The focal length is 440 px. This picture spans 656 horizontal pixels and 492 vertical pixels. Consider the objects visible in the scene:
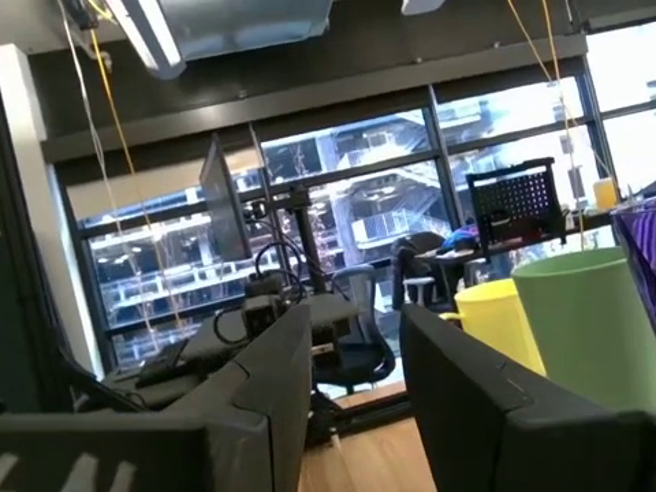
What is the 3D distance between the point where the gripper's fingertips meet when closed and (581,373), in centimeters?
25.4

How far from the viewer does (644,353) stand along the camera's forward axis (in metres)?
0.288

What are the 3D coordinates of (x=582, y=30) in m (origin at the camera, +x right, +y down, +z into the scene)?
(2.169, -1.837, 3.783)

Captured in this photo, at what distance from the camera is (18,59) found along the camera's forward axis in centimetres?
324.0

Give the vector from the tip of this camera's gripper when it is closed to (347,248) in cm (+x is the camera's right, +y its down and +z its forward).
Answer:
(15.1, -0.3, 354.3)

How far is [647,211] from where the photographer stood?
0.207 metres

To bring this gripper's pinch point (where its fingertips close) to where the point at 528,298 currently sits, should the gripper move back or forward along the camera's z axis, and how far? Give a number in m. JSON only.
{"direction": "forward", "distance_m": 0.202}

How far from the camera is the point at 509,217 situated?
2430mm

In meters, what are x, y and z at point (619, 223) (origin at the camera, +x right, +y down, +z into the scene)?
(0.143, -0.011, 0.219)

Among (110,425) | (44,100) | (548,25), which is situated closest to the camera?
(110,425)

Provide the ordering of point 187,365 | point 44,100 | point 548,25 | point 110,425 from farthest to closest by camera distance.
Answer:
point 548,25 → point 44,100 → point 187,365 → point 110,425

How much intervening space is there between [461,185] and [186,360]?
3.107 m

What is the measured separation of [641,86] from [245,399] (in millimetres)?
4953

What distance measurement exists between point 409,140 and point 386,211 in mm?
620

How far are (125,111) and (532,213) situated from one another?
9.862 feet

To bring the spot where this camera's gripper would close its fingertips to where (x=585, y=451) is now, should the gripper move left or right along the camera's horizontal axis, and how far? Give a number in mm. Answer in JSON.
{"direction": "right", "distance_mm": 17}

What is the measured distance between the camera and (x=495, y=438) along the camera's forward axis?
61 mm

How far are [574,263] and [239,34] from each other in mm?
3364

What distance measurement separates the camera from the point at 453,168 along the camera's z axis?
3.711 m

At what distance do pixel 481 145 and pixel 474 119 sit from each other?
0.224m

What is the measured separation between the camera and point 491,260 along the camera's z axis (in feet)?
8.029

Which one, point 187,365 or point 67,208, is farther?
point 67,208

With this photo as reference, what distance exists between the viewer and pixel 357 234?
3.657 metres

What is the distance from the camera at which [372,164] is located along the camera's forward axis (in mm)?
3653

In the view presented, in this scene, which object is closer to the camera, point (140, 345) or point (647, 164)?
point (140, 345)

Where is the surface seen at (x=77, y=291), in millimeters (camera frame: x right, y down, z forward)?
(-1934, 351, 3347)

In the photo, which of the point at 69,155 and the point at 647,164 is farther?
the point at 647,164
